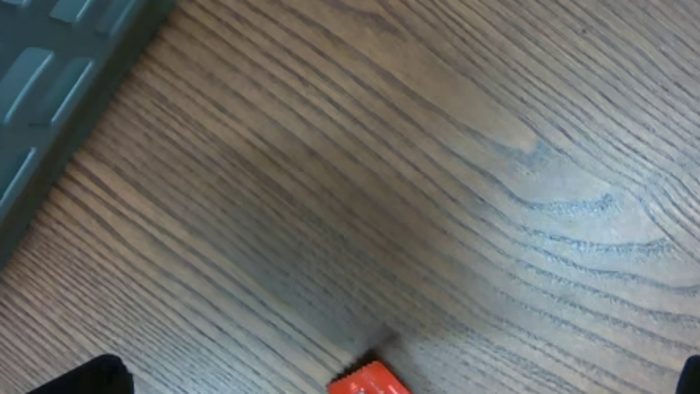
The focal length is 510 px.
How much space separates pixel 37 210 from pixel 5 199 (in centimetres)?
3.7

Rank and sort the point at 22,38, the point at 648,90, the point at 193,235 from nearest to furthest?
the point at 22,38
the point at 648,90
the point at 193,235

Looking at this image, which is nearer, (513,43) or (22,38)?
(22,38)

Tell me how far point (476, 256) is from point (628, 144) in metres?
0.079

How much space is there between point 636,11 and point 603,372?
155 mm

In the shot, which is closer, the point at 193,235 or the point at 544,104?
the point at 544,104

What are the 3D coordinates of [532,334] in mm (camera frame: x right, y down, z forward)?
(80, 60, 217)

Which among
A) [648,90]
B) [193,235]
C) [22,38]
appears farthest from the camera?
[193,235]

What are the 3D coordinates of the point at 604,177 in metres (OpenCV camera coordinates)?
(0.108, -0.008, 0.208)

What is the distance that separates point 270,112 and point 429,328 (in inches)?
4.59

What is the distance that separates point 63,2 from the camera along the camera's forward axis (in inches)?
6.21

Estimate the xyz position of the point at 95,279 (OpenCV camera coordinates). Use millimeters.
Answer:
(-114, 37, 240)

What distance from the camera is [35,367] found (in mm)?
246

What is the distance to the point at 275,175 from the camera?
226 millimetres

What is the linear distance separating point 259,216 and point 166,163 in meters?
0.047

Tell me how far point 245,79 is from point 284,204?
0.056 m

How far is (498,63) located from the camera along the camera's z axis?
21.1 cm

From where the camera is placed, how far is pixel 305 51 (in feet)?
0.724

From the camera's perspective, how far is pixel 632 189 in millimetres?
207

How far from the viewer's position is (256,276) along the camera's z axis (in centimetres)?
23.0

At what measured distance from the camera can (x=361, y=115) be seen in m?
0.220

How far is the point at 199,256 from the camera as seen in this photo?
0.233m

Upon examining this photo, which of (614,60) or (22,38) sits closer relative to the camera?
(22,38)
